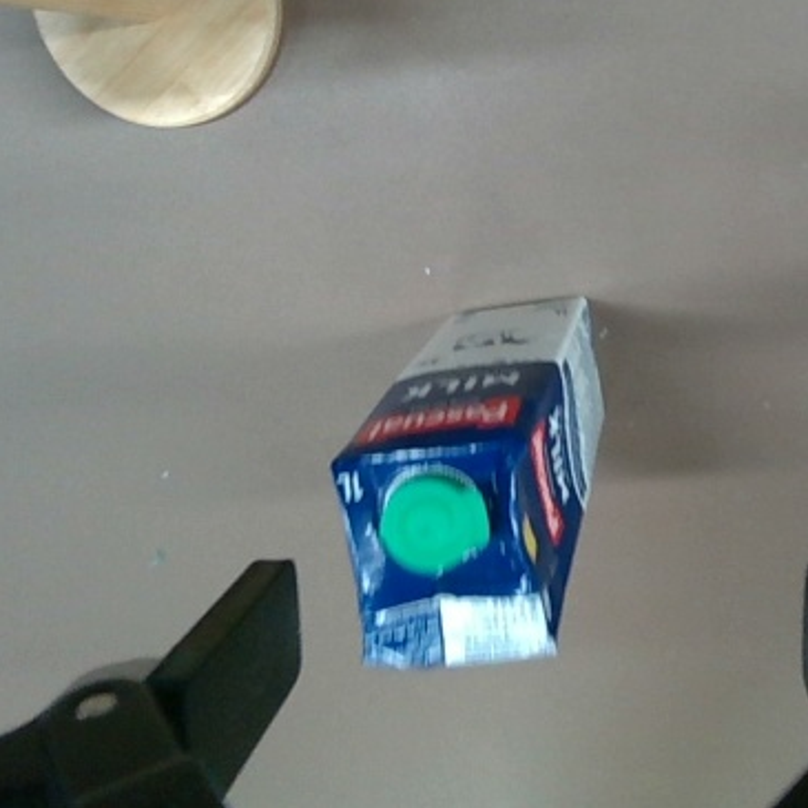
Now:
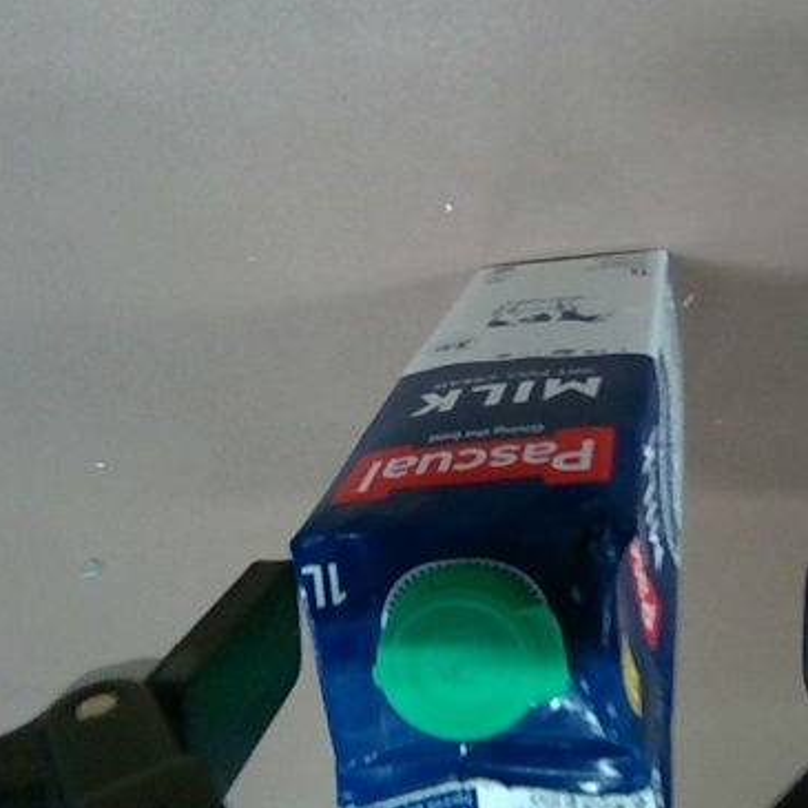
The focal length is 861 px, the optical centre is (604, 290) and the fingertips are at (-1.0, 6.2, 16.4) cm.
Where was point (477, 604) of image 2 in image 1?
[438, 493]
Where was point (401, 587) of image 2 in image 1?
[395, 486]
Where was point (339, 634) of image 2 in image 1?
[359, 514]
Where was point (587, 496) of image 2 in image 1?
[502, 435]
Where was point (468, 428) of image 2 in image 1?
[434, 403]
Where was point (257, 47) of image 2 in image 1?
[288, 161]
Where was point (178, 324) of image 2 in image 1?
[226, 363]
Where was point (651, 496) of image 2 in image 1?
[558, 453]
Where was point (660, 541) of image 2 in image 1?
[567, 486]
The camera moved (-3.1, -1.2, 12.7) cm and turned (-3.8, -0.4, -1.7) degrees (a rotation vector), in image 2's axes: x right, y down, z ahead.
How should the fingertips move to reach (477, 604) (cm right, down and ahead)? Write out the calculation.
Match in image 1: (438, 493)
Lens distortion: small
With the camera's turn undone = (438, 493) rotated by (3.8, 0.4, 1.7) degrees = (441, 429)
Disparity in y = 429 - 604 = -175 px
Pixels from centre = 429 - 290 = 139 px
Depth = (focal length * move down - pixels from centre * move ahead) / disparity = (861 * (-1.2) - 139 * 12.7) / (-175) = (-1033.2 - 1765.3) / (-175) = -2798.5 / (-175) = 16.0 cm
Right of the camera = (x - centre x) * depth / focal length = (477 - 604) * 16.0 / 861 = -2.4 cm
Down from the camera = (y - centre y) * depth / focal length = (604 - 290) * 16.0 / 861 = 5.8 cm
From the fingertips = (right, down, depth) - fingertips = (-2.4, 5.8, 16.0) - (-1.0, 6.2, 16.4) = (-1.4, -0.4, -0.4) cm
Between the fingers? yes
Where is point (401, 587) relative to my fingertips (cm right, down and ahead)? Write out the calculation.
Match in image 1: (395, 486)
Lens distortion: small
With the camera's turn undone = (395, 486) rotated by (3.8, 0.4, 1.7) degrees = (399, 420)
Disparity in y = 420 - 587 = -167 px
Pixels from centre = 420 - 290 = 130 px
Depth = (focal length * move down - pixels from centre * move ahead) / disparity = (861 * (-1.2) - 130 * 12.7) / (-167) = (-1033.2 - 1651) / (-167) = -2684.2 / (-167) = 16.1 cm
Right of the camera = (x - centre x) * depth / focal length = (401 - 604) * 16.1 / 861 = -3.8 cm
Down from the camera = (y - centre y) * depth / focal length = (587 - 290) * 16.1 / 861 = 5.6 cm
From the fingertips = (right, down, depth) - fingertips = (-3.8, 5.6, 16.1) - (-1.0, 6.2, 16.4) = (-2.8, -0.6, -0.3) cm
Between the fingers? maybe
